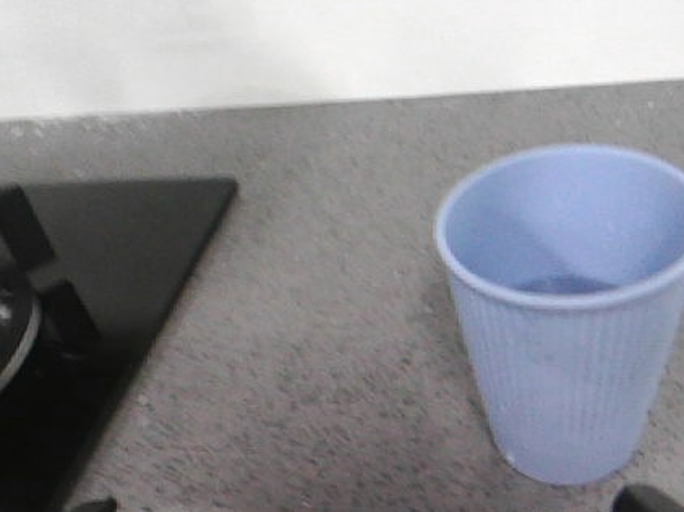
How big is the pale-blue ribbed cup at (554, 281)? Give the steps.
True size ≈ 11.3 cm
Edge pixels: (497, 443), (603, 146)
Size in pixels = √((603 − 497)² + (443 − 146)²) = 315 px
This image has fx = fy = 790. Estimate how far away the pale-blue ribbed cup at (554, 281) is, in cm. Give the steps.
Distance from the camera = focal length × true size / size in pixels = 790 × 11.3 / 315 = 28.3 cm
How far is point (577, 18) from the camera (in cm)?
47.5
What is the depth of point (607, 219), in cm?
27.7
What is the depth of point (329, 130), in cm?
51.4
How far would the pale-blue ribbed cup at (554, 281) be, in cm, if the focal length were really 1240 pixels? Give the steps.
Distance from the camera = focal length × true size / size in pixels = 1240 × 11.3 / 315 = 44.5 cm
